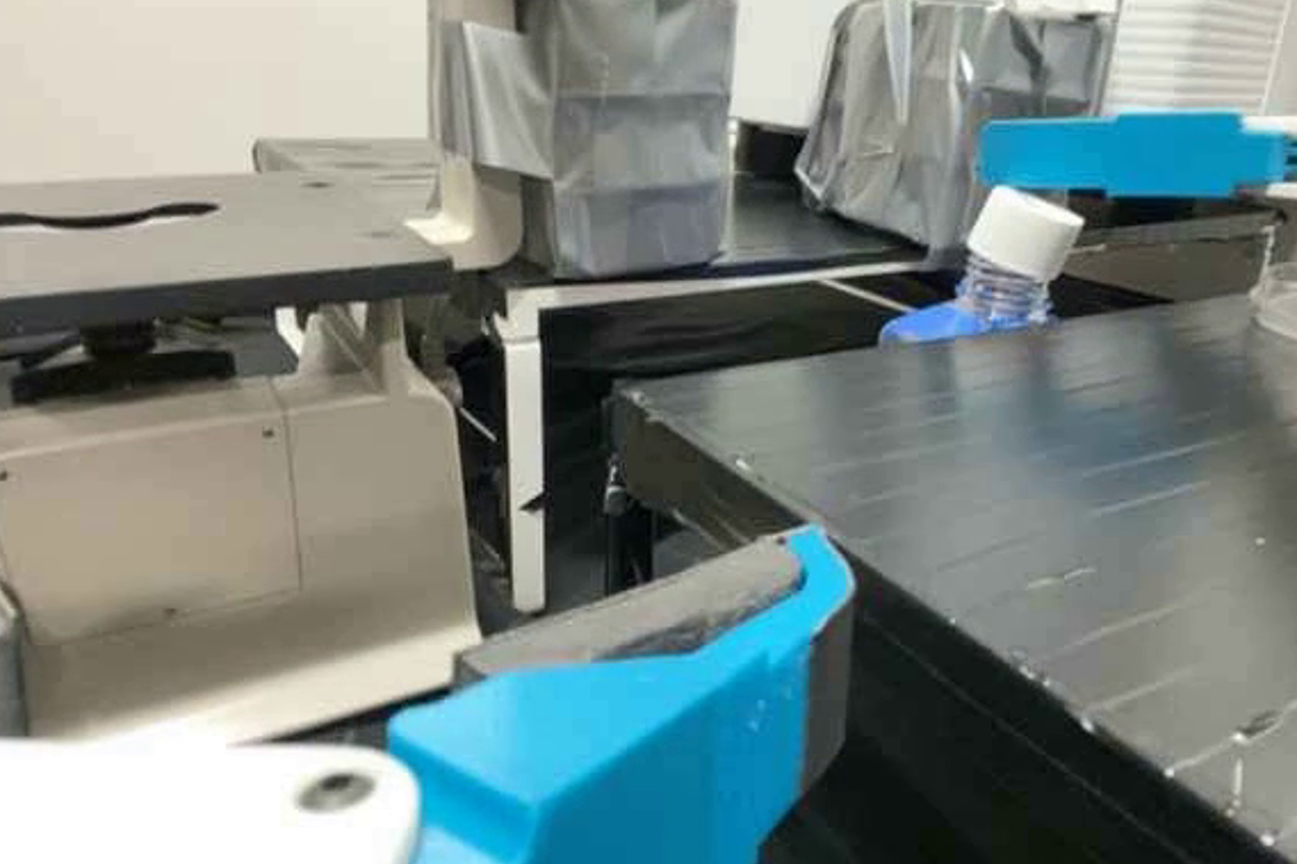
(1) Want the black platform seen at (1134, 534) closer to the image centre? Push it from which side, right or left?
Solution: right
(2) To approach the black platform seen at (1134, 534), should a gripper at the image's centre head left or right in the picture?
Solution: right
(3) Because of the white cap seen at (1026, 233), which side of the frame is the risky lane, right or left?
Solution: right
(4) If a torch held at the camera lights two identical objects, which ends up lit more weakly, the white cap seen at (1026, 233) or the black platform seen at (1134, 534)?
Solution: the white cap
